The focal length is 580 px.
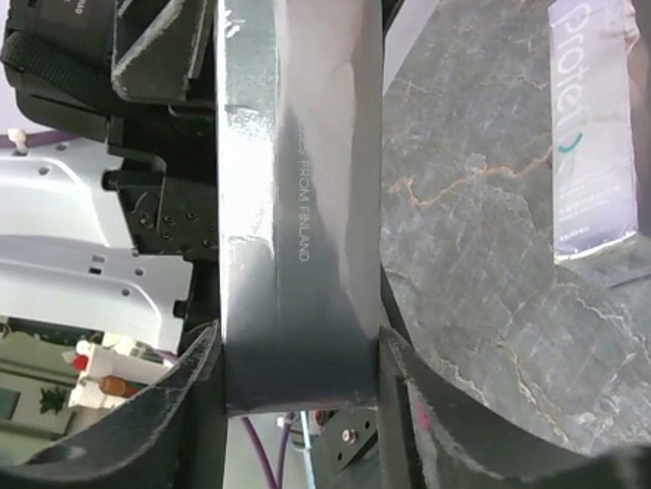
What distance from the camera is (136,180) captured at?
30.5cm

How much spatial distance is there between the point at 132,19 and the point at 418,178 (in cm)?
35.1

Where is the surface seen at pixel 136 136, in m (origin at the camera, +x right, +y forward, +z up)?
(-0.096, 0.291, 0.054)

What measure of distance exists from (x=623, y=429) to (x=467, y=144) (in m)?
0.245

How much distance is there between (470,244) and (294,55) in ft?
0.985

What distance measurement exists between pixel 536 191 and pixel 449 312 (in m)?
0.098

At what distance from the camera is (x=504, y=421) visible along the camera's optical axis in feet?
0.285

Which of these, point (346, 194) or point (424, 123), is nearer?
point (346, 194)

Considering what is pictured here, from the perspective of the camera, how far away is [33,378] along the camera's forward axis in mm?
5932

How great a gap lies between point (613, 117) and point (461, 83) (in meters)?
0.222

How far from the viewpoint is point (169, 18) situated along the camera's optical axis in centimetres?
13.4

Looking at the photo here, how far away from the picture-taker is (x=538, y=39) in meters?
0.406

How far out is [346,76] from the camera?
0.401ft

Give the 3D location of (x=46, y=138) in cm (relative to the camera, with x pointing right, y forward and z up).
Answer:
(-15.7, 32.2, 6.0)

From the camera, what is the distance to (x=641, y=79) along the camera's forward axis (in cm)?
27.4

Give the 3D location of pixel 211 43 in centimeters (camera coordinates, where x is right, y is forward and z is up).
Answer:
(-2.8, 14.5, 5.0)

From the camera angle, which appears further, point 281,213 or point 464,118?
point 464,118

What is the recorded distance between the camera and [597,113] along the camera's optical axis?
282mm

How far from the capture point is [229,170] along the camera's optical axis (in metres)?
0.122

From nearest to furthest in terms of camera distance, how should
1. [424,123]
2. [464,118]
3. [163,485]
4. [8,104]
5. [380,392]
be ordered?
[163,485], [380,392], [464,118], [424,123], [8,104]

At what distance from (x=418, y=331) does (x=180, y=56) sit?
12.13 inches

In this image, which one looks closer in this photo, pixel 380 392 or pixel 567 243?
pixel 380 392

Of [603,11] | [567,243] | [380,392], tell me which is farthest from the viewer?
[603,11]
